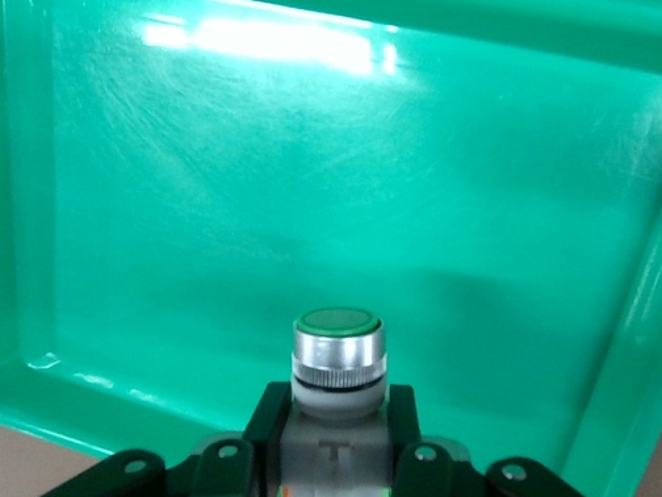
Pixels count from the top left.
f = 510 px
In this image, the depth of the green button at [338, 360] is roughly 13.5 centimeters.
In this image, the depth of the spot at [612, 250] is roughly 19.7 centimeters.
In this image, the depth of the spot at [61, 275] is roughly 27.8 centimeters.
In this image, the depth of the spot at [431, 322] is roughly 22.8 centimeters.
